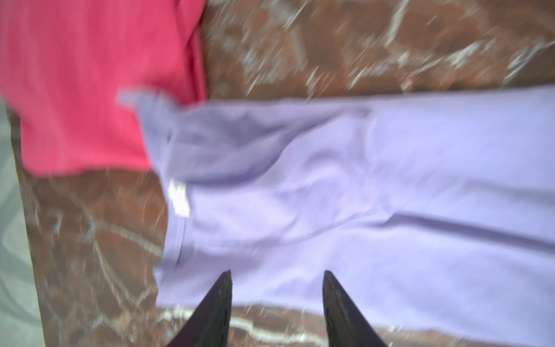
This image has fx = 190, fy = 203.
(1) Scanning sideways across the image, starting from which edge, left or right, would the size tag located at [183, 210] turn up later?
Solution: right
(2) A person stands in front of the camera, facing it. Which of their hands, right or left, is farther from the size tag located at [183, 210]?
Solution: left
